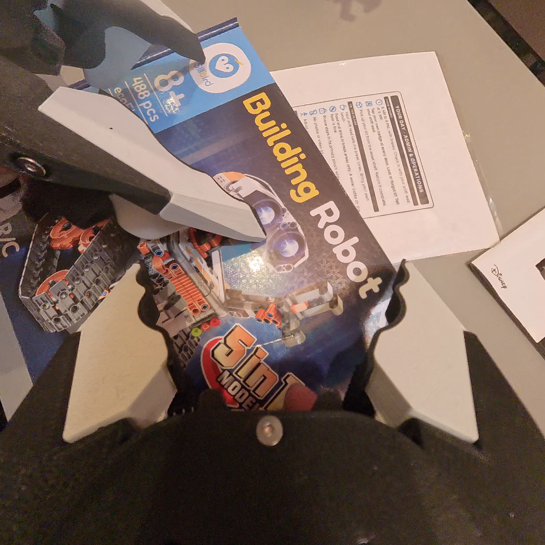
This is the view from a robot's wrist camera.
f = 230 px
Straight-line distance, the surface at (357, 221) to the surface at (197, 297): 11.3 cm.
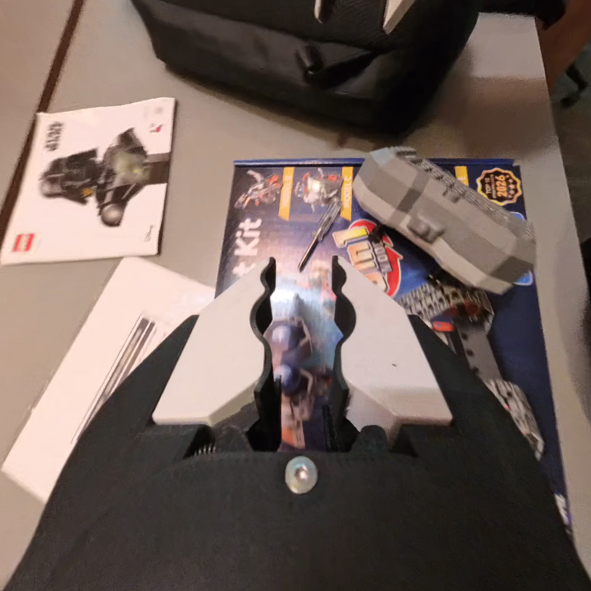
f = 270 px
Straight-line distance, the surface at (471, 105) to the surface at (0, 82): 59.5 cm.
